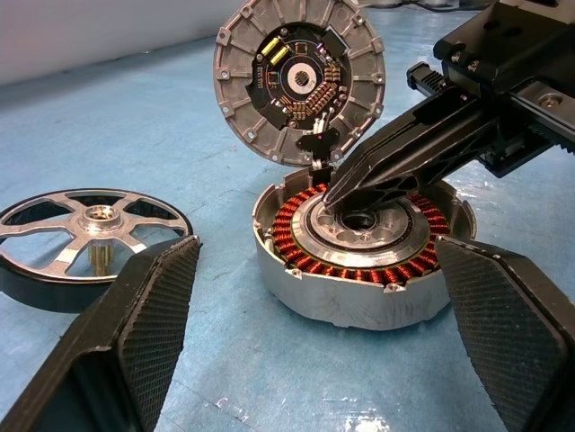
[request] Tell which is farther away: point (275, 239) or point (156, 134).
[reply] point (156, 134)
[request] Find the real distance, not the image one, between point (302, 86) and point (120, 118). Answer in centimetres. Digits only.
[reply] 26.1
[request] Please report the distance between the lens and point (454, 418). Answer in centimetres. Digits only.
[reply] 11.3
[request] So how far away from us is point (120, 118) in this picture? Answer in centimetres. Digits only.
[reply] 36.7
[request] Give an estimate of the distance between point (275, 239) and point (384, 193). Answer in centimetres. Digits only.
[reply] 5.0
[request] Which one's nearer, point (302, 86) or point (384, 193)?
[reply] point (384, 193)
